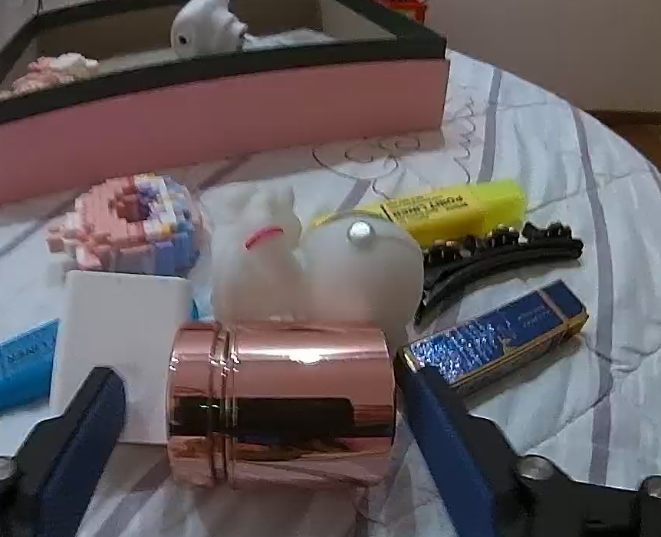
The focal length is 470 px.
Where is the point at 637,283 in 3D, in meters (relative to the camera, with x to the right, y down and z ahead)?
(0.143, 0.008, 0.185)

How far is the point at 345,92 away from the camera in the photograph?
0.24 meters

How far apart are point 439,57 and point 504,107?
87 mm

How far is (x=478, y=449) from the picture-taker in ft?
0.27

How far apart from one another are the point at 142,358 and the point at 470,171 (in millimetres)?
193

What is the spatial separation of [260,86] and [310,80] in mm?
27

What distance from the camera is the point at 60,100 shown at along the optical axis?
0.19m

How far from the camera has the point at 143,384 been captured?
117 millimetres

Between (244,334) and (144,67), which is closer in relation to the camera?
(244,334)

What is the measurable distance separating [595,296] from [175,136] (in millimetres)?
214

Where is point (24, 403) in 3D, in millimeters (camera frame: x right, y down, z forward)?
(-100, 47, 129)

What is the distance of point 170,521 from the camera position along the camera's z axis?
109 millimetres

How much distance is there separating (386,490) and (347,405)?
1.52 inches

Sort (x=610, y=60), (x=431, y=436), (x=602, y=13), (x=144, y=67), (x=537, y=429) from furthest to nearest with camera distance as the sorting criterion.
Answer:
(x=610, y=60), (x=602, y=13), (x=144, y=67), (x=537, y=429), (x=431, y=436)

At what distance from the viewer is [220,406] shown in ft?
0.33

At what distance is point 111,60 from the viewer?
0.36 metres

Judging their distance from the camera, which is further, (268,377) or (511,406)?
(511,406)

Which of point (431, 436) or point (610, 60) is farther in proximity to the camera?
point (610, 60)

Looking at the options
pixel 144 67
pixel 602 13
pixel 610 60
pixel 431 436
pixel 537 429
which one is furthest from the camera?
pixel 610 60

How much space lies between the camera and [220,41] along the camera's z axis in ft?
1.08

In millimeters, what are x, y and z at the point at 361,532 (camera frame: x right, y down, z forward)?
(10, 70, 113)

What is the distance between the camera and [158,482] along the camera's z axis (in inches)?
4.60

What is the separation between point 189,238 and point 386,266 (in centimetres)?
8.1
